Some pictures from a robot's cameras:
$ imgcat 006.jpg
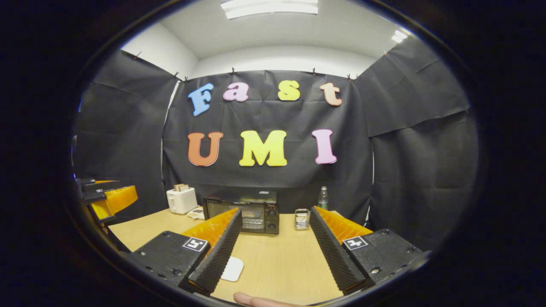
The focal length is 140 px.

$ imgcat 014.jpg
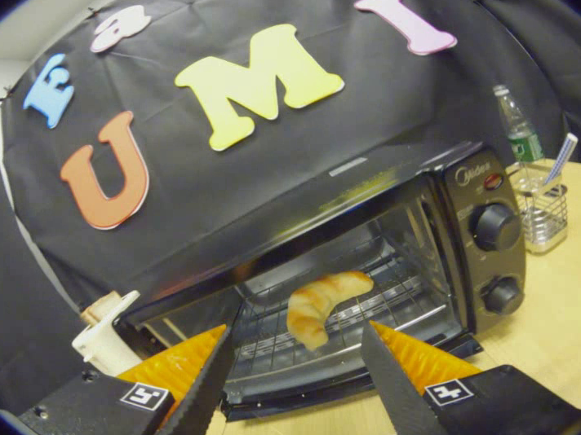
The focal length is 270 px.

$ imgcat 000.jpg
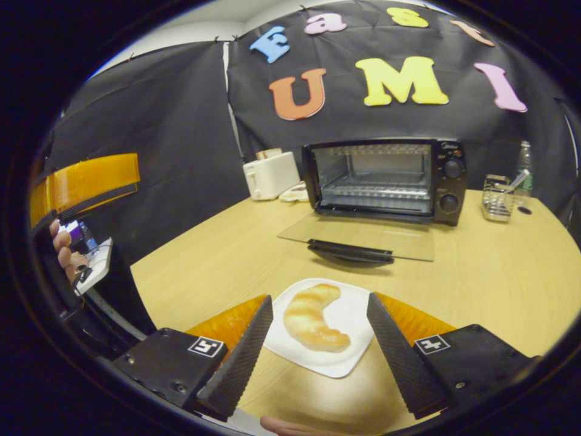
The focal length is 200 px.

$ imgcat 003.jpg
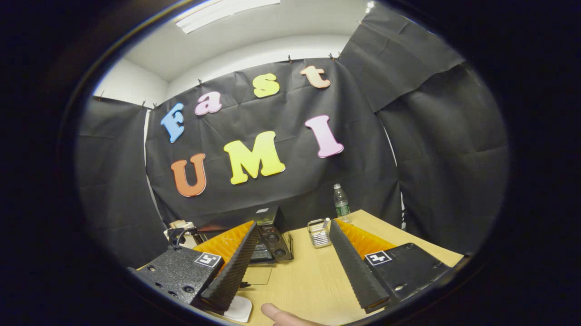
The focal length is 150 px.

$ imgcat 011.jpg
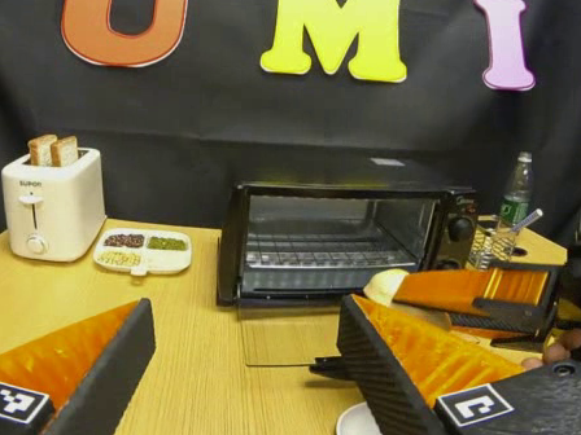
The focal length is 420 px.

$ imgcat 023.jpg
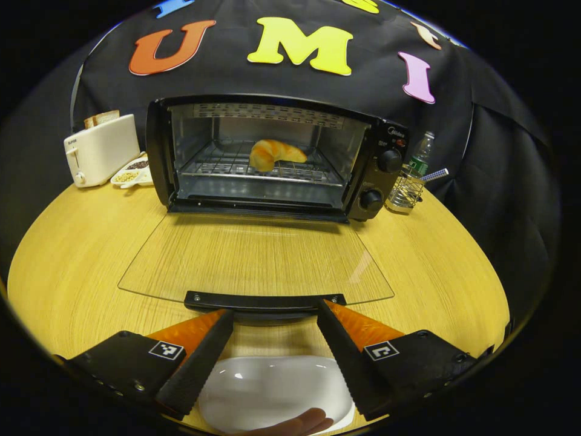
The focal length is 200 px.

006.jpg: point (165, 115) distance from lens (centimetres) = 81.9
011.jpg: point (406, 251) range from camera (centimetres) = 57.6
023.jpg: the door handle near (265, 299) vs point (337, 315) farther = door handle near (265, 299)
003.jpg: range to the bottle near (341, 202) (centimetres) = 61.4
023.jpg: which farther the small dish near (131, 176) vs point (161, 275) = small dish near (131, 176)
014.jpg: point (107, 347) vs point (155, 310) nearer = point (155, 310)
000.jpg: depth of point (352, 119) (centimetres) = 68.1
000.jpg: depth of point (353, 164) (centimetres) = 58.0
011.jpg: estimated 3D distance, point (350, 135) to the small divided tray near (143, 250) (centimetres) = 53.1
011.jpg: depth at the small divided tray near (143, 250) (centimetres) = 59.9
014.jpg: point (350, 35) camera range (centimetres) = 51.0
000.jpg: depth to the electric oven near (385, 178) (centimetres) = 50.8
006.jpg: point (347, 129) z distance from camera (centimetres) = 101.5
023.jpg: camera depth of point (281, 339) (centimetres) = 14.6
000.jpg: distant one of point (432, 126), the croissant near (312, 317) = point (432, 126)
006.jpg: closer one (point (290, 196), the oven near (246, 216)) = oven near (246, 216)
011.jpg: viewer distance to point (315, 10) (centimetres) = 78.5
